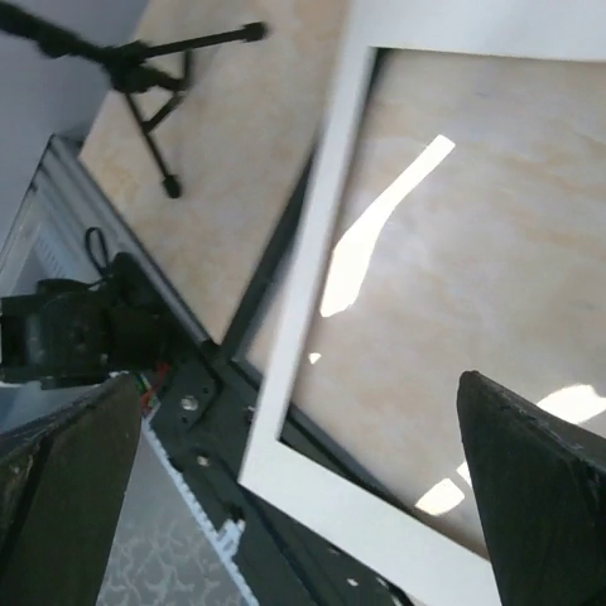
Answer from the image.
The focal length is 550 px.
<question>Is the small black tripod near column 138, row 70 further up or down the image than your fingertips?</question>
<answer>Up.</answer>
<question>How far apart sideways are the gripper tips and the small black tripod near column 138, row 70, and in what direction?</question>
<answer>Left: 14.0 centimeters.</answer>
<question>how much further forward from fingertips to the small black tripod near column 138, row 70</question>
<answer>Roughly 36.0 centimeters.</answer>
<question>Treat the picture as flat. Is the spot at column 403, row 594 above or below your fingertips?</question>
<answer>Below.</answer>
